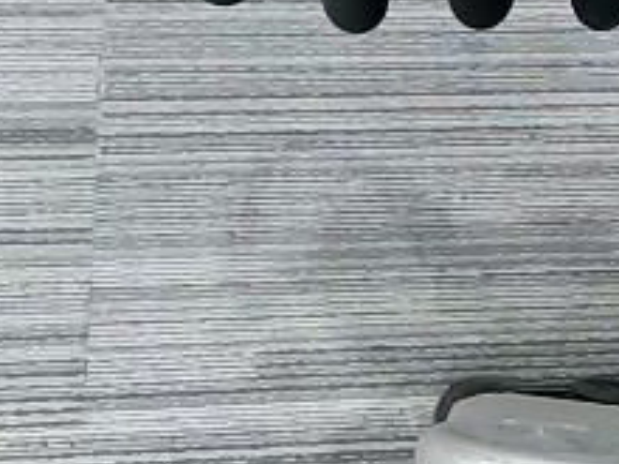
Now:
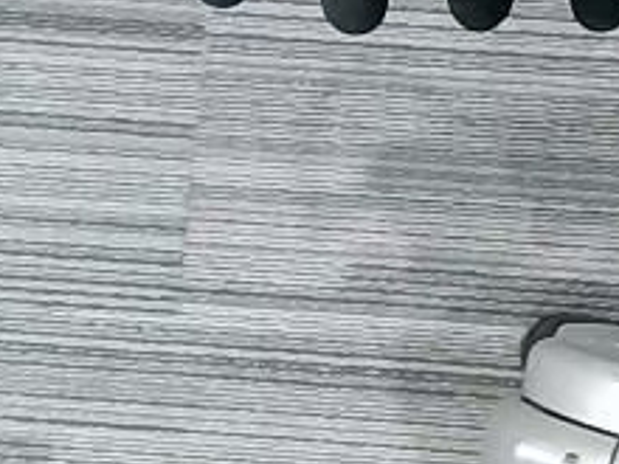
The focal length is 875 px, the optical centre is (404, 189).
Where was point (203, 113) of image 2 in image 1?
[100, 216]
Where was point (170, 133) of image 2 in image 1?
[66, 239]
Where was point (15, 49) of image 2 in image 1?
out of view
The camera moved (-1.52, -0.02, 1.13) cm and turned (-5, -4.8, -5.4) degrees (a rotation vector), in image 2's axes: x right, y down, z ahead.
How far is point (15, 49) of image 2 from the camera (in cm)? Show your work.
Match in image 1: out of view, so can't triangulate
Depth ≈ 50.0 cm
